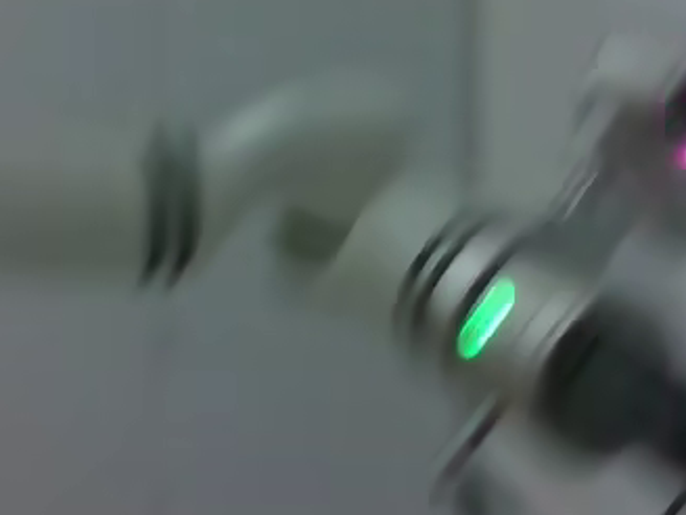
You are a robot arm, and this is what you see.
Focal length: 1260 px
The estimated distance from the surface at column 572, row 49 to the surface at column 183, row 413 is 0.7 metres.
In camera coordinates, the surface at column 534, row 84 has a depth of 1.2 metres.
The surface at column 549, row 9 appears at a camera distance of 1.2 metres.
